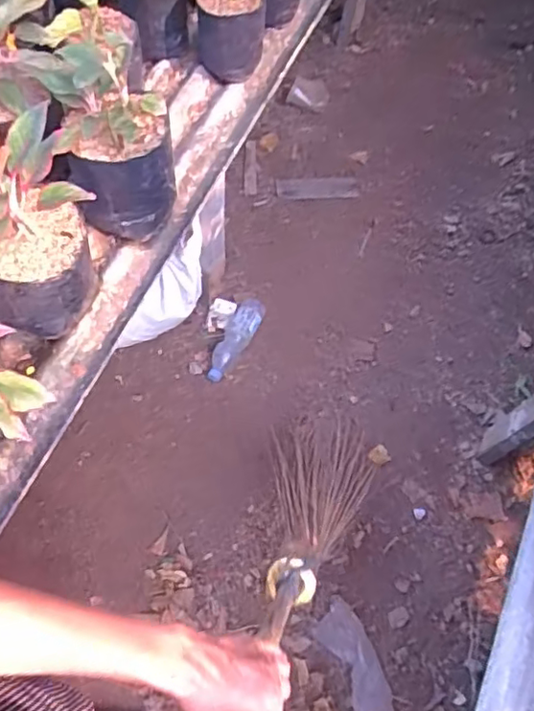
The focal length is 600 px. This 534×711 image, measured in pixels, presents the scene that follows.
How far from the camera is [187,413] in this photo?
4.636ft

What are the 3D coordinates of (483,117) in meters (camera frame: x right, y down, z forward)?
(0.565, -0.625, 1.695)

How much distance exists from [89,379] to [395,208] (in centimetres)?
102.9

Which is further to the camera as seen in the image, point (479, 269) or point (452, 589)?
point (479, 269)

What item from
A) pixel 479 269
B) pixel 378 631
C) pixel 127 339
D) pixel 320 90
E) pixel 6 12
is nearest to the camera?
pixel 6 12

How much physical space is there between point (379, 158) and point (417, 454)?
802 mm

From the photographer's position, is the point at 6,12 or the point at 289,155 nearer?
the point at 6,12

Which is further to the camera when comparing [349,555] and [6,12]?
[349,555]

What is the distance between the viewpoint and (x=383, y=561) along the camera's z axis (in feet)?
4.184

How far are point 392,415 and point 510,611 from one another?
68.6 cm

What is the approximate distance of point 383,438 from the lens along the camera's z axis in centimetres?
139.4

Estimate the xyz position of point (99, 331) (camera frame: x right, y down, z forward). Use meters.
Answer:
(-0.255, -0.037, 0.900)

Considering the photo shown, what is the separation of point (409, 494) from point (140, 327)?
701 mm

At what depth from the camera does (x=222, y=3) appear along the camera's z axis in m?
0.979

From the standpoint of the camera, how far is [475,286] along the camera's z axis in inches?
60.81

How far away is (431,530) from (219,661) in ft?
3.038

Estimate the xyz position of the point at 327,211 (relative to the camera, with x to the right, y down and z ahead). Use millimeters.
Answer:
(152, -371, 1608)

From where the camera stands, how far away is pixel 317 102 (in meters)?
1.723

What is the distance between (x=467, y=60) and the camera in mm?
1772

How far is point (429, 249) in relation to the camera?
157.6 cm

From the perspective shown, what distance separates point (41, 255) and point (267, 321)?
810 millimetres

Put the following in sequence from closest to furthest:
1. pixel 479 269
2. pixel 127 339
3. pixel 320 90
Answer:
pixel 127 339 < pixel 479 269 < pixel 320 90

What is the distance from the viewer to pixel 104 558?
4.151 feet
